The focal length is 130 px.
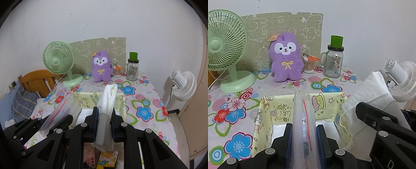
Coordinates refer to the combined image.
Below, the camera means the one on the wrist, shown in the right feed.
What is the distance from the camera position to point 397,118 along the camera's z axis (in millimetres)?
95

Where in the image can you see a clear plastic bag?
(305, 136)

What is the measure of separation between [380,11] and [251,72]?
0.815 metres

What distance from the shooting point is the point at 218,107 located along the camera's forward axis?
360 millimetres

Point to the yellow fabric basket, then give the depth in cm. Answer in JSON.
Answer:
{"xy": [279, 110], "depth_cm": 29.0}

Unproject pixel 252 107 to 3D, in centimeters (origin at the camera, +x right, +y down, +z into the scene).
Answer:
(-19.4, 7.3, 38.0)

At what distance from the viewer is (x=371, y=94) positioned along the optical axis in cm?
12.7

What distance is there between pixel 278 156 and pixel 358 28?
73.5cm

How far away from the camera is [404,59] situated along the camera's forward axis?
85.1 centimetres

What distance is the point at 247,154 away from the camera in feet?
0.777

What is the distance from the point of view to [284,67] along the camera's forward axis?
0.503 metres

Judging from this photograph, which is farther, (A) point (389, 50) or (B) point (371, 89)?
(A) point (389, 50)

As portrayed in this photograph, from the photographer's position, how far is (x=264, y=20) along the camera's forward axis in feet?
1.657

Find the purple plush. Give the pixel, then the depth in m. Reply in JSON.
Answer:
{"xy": [286, 59], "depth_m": 0.506}

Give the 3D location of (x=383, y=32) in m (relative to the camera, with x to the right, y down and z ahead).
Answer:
(0.460, -0.343, 0.682)

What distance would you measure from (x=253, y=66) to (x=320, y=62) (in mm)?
338

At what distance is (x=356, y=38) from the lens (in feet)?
2.195

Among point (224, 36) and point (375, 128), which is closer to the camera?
point (375, 128)

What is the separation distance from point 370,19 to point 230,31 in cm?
70.4

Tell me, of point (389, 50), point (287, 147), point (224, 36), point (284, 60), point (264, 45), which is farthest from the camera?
point (389, 50)
